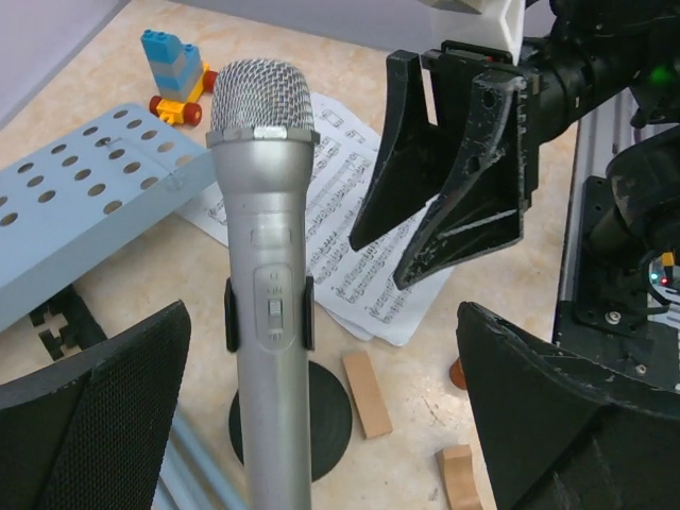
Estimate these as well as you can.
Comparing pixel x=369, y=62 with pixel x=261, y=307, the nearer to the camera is pixel x=261, y=307.
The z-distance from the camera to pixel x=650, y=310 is 0.447 m.
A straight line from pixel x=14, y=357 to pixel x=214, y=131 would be 0.388 m long.
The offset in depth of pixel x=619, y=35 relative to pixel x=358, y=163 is -0.312 m.
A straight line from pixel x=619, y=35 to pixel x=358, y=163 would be 0.338 m long.
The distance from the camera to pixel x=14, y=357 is 0.426 m.
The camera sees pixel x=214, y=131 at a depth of 0.183 m.
